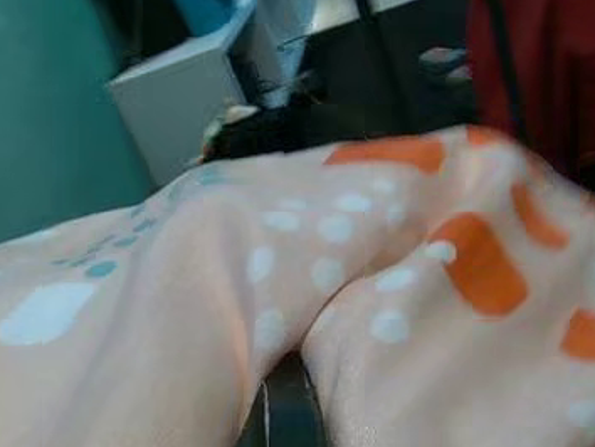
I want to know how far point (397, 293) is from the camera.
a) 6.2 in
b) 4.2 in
b
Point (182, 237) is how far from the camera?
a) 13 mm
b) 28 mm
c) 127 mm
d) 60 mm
c
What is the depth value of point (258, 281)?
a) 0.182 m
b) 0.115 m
b
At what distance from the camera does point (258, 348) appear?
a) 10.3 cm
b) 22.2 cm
a
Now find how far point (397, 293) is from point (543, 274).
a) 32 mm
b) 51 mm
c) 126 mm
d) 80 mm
a
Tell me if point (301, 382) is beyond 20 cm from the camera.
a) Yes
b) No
b
